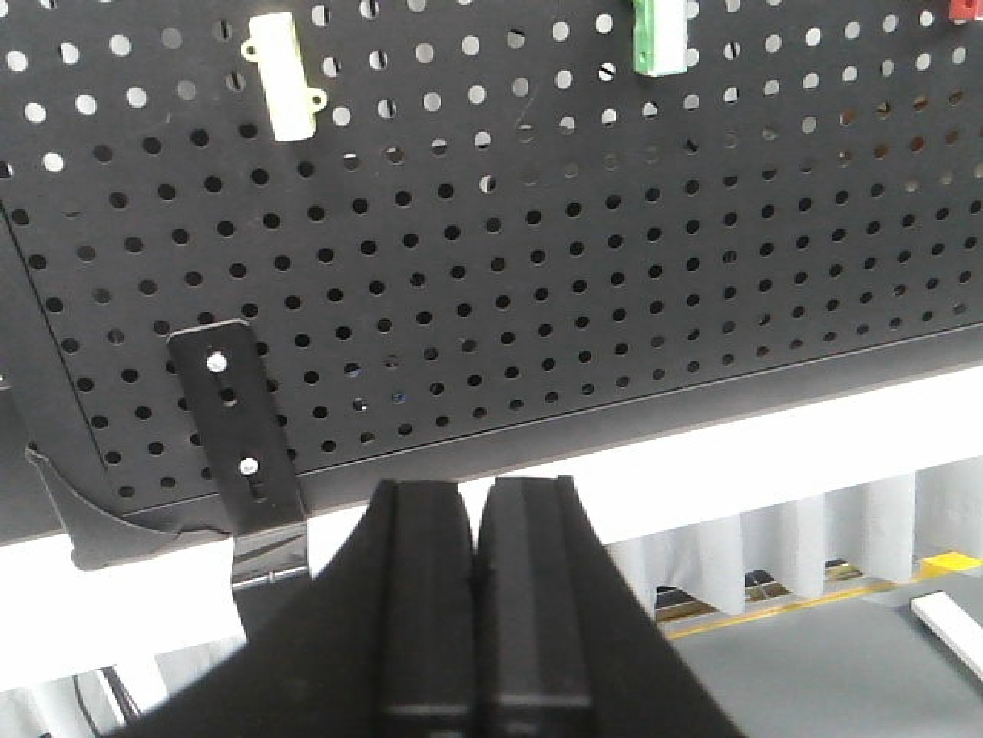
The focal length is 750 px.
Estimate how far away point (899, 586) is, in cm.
132.9
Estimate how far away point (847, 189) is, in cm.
31.3
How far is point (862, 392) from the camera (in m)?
0.352
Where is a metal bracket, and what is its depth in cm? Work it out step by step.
Position in the image: (217, 360)
Edge pixels: (210, 326), (279, 590)
Size in the image = √((279 - 210)² + (590 - 326)²) = 273 px
Actual size ≈ 10.4 cm
Depth = focal length · actual size / size in the image = 750 · 10.4 / 273 = 28.6 cm
